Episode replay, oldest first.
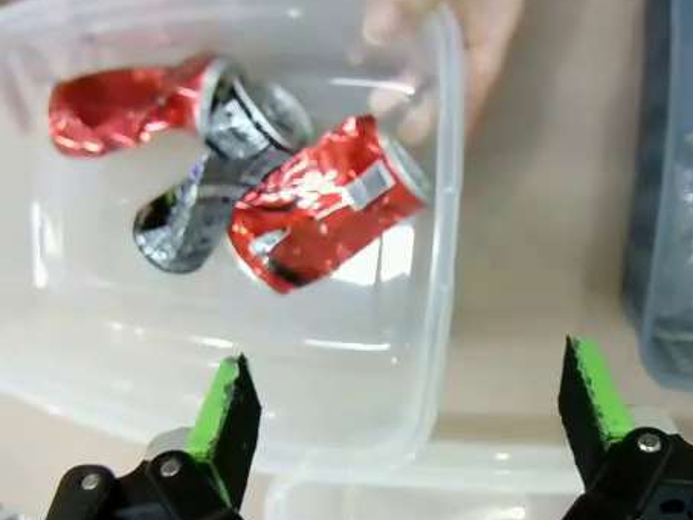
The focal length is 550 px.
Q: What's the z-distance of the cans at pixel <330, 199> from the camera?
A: 25.5cm
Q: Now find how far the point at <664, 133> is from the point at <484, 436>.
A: 25.6cm
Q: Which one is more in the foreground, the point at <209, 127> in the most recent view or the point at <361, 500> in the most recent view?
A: the point at <209, 127> in the most recent view
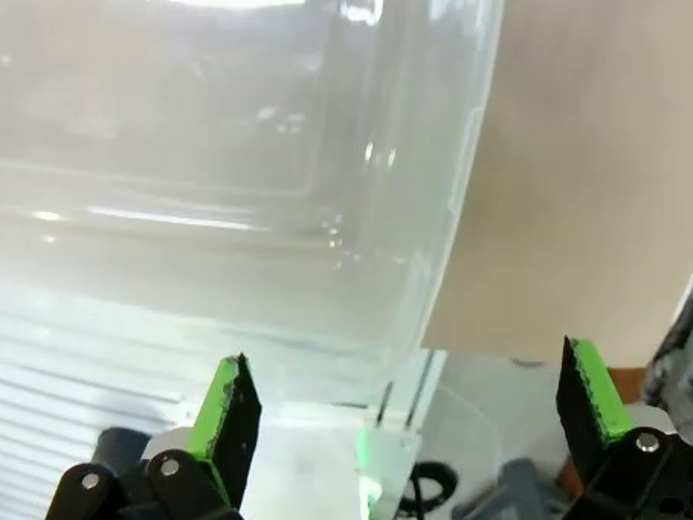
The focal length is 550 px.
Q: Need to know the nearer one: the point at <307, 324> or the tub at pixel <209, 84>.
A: the tub at pixel <209, 84>
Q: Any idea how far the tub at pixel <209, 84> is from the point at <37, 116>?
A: 9.8cm
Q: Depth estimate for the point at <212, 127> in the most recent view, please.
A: 26.2cm
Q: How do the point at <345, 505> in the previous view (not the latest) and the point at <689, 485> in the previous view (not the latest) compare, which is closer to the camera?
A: the point at <689, 485> in the previous view (not the latest)
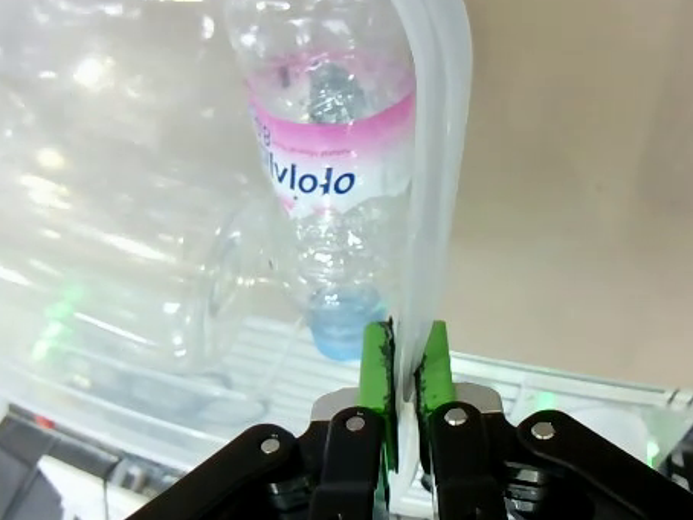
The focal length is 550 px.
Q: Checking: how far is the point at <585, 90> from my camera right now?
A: 26.1cm
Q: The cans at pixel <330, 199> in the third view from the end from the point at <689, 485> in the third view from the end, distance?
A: 20.0cm
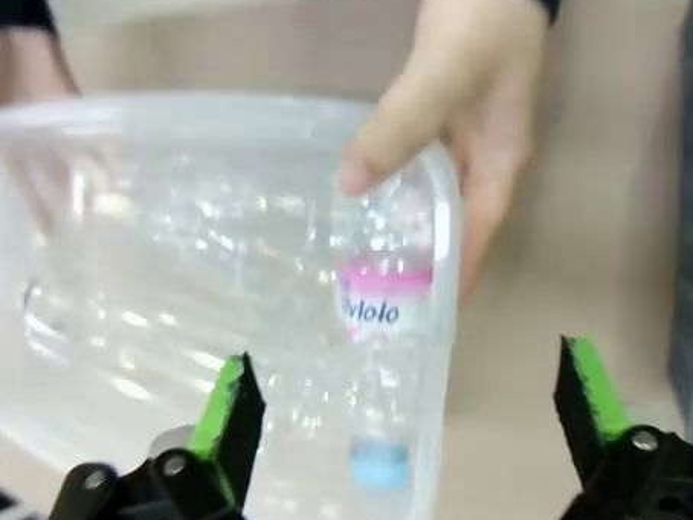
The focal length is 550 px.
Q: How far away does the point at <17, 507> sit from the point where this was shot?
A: 175.2cm
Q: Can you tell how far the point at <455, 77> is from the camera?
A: 19.9cm
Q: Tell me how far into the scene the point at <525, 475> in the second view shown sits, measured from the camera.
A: 156.1cm
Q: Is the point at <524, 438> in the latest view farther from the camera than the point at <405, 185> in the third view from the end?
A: yes
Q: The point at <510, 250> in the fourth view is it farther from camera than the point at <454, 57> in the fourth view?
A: yes
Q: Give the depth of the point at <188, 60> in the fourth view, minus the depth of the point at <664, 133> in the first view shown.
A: 23.3cm
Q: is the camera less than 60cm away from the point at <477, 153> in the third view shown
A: yes
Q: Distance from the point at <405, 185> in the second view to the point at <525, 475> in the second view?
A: 155.2cm
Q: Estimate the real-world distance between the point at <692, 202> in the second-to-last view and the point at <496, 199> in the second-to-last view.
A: 12.0cm
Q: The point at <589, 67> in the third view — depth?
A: 25.3cm
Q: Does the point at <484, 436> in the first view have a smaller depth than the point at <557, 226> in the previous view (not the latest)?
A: no
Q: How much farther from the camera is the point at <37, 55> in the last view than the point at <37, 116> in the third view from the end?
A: 6.6cm
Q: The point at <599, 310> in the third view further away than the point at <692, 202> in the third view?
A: yes
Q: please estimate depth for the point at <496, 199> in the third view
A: 31.7cm
